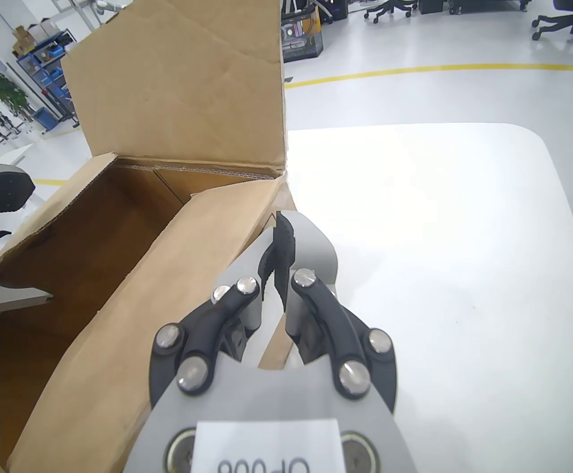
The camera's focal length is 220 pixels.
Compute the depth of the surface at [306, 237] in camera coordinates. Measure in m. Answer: 0.099 m.
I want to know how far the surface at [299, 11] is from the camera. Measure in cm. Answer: 207.1 cm.
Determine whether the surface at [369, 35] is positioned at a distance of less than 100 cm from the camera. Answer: No.
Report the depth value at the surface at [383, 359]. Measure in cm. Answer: 6.4 cm.
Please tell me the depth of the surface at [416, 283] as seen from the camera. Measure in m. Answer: 0.222 m.
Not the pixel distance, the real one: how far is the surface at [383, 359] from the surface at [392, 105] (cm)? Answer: 176.6 cm.
